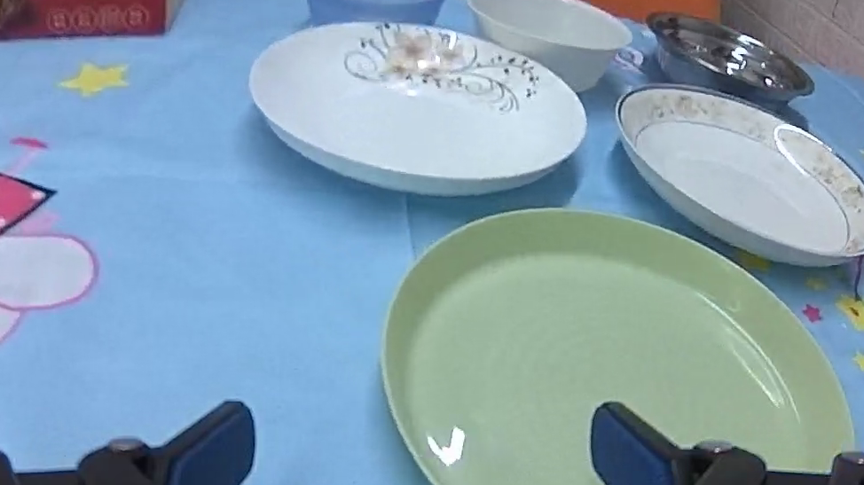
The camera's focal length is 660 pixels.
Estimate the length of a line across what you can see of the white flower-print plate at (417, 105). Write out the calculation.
True size ≈ 17.0 cm
Opposite edges: (250, 74), (580, 143)
Apparent size = sqrt((580 - 250)^2 + (143 - 74)^2) = 337 px
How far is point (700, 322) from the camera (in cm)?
26.5
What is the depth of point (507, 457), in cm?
20.1
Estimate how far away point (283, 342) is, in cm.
22.2
